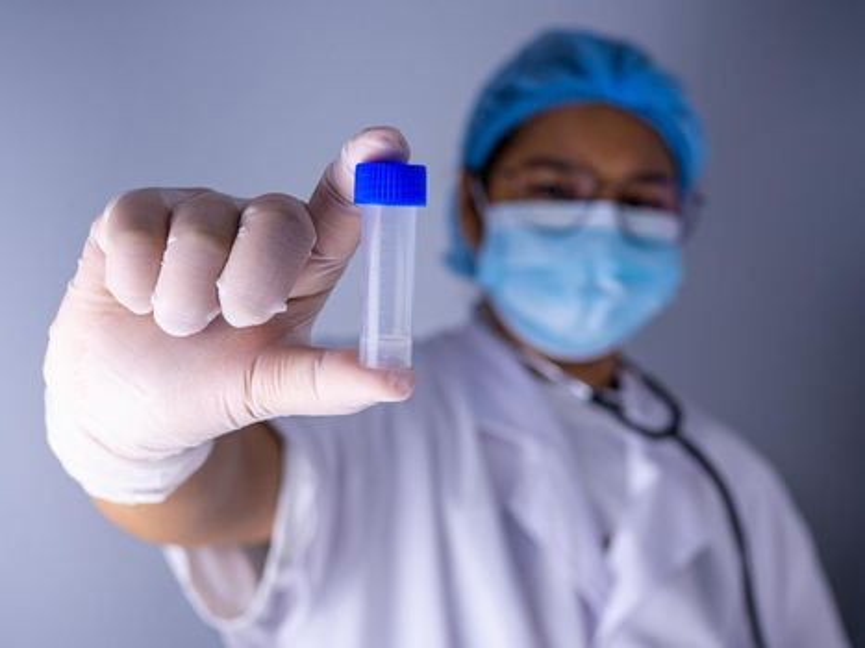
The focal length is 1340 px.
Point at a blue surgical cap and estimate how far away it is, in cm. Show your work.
Position in the image: (569, 86)
Edge pixels: (465, 134), (675, 80)
Span in pixels = √((675 - 465)² + (134 - 80)²) = 217 px
Actual span ≈ 15.7 cm
Depth = focal length × actual span / span in pixels = 1340 × 15.7 / 217 = 96.9 cm
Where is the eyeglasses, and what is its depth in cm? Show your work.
Position in the image: (628, 197)
Edge pixels: (493, 169), (697, 215)
Span in pixels = √((697 - 493)² + (215 - 169)²) = 209 px
Actual span ≈ 15.0 cm
Depth = focal length × actual span / span in pixels = 1340 × 15.0 / 209 = 96.2 cm
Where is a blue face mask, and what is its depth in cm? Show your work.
Position in the image: (578, 273)
Edge pixels: (476, 274), (680, 271)
Span in pixels = √((680 - 476)² + (274 - 271)²) = 204 px
Actual span ≈ 14.1 cm
Depth = focal length × actual span / span in pixels = 1340 × 14.1 / 204 = 92.6 cm
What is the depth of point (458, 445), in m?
0.891
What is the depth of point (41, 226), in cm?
72.2
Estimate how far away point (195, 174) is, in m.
0.768
